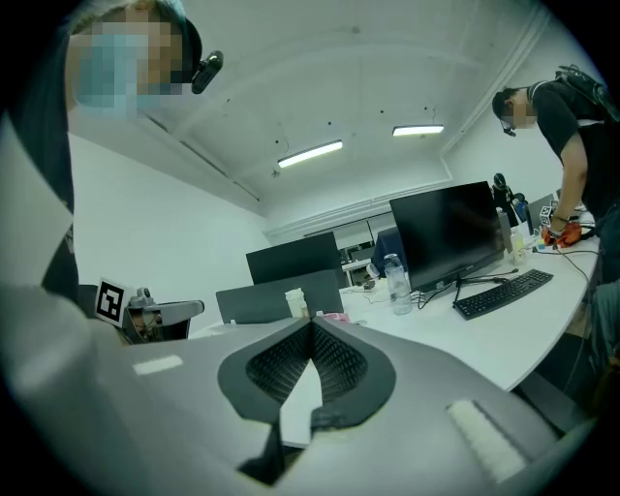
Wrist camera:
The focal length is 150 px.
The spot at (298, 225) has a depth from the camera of 3.54 m.
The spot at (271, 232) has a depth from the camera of 3.66 m.
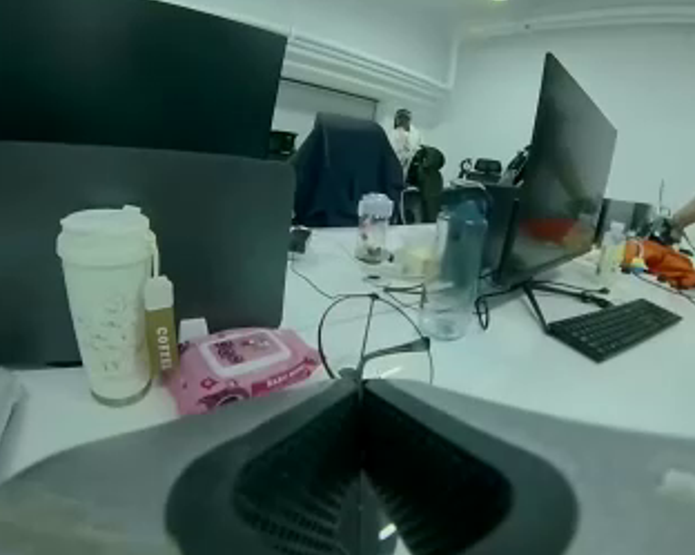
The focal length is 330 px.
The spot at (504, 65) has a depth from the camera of 3.10 m.
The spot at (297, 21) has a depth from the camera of 2.54 m.
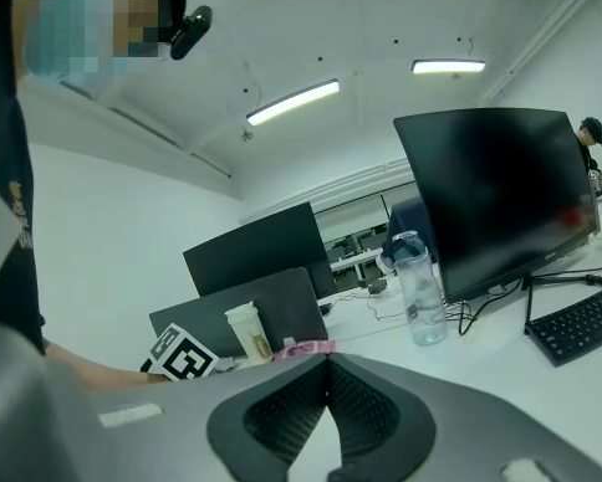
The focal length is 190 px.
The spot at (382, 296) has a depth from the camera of 0.75 m.
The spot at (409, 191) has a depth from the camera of 3.14 m.
